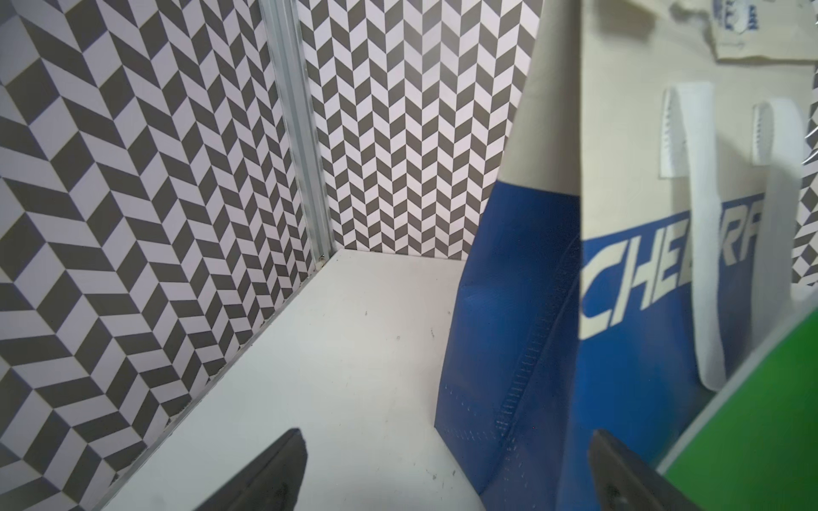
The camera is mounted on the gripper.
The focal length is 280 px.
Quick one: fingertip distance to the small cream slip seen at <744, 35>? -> About 17.4 cm.
